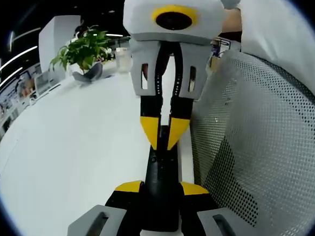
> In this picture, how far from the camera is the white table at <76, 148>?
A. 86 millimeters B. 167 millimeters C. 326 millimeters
B
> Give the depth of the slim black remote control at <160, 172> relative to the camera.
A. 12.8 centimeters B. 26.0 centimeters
A
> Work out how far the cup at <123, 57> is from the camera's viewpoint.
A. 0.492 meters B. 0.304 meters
A
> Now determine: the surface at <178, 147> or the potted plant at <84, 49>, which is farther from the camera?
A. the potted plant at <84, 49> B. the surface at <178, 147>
A
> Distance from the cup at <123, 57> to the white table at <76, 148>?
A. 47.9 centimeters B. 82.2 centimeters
A
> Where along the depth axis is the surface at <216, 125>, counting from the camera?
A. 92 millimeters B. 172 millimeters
B
